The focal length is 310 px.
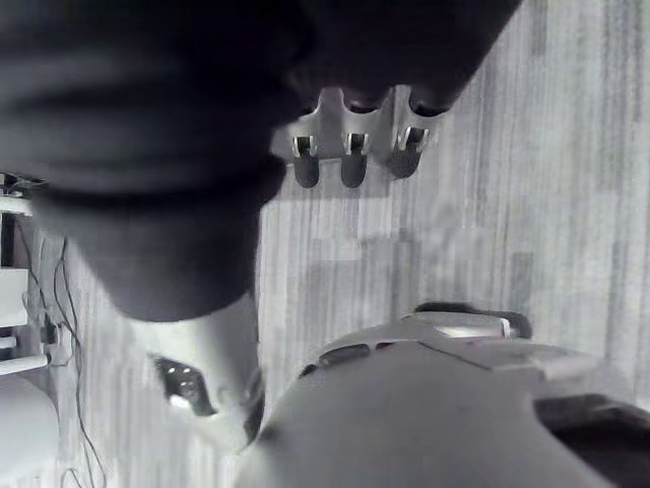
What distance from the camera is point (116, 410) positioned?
1.118 metres

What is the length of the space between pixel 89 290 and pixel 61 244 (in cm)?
31.5

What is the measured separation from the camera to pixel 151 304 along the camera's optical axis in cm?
6.4

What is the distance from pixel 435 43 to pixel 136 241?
0.064 metres

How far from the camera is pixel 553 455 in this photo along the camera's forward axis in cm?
8.7

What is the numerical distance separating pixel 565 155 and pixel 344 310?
1.637 ft

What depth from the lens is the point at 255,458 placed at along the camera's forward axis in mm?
100

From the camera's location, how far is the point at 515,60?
56.1 cm

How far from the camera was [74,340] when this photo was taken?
4.164 ft

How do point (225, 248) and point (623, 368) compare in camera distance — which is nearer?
point (225, 248)

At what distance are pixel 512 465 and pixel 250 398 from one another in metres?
0.073

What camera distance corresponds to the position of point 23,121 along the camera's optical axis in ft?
0.133

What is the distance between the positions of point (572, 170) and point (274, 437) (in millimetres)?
641

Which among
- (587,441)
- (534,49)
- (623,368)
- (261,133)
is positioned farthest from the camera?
(534,49)

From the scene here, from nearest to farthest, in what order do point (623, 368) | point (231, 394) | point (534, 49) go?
point (231, 394), point (623, 368), point (534, 49)

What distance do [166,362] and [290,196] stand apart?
733 millimetres

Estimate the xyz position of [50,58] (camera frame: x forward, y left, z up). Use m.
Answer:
(0.034, 0.030, 0.022)

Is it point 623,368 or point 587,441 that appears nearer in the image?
point 587,441

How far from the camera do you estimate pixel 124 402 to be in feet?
3.589

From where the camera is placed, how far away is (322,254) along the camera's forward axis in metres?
0.728

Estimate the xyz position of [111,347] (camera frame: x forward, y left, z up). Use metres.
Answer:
(1.141, 0.764, -0.344)

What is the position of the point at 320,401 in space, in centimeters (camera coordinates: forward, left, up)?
(10.9, -0.2, -5.2)

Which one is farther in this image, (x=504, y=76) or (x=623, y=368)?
(x=504, y=76)
